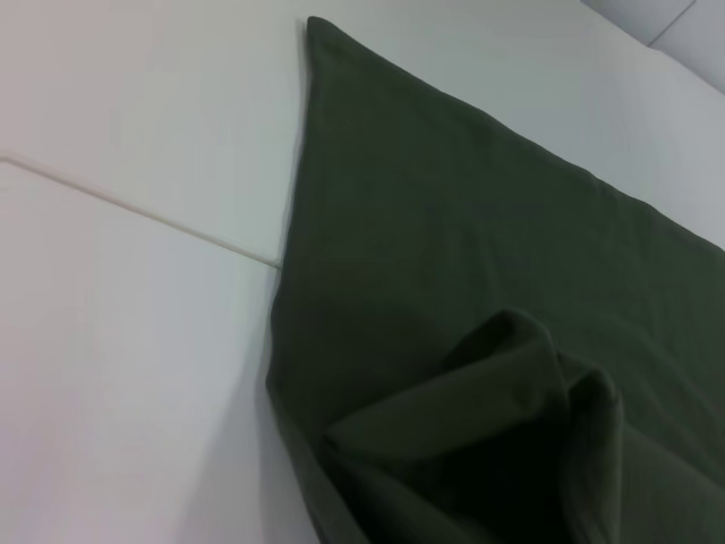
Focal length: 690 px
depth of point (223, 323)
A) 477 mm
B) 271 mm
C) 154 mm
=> B)
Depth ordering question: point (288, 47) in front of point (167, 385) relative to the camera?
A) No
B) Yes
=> A)
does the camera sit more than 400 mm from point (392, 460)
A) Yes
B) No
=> B)
